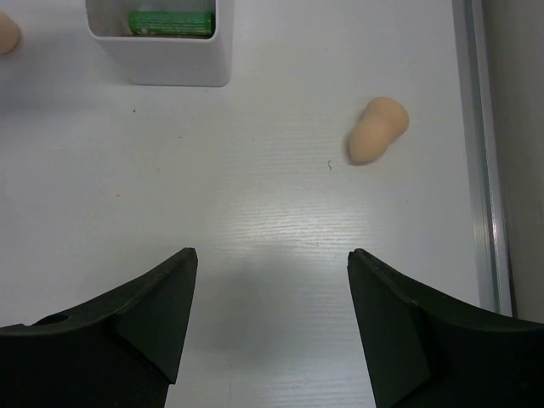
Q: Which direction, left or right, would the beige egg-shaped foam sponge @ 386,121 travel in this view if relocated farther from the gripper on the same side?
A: right
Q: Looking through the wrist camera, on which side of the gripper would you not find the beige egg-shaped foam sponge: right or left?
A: left
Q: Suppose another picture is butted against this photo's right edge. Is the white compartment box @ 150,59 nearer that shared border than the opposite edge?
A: no
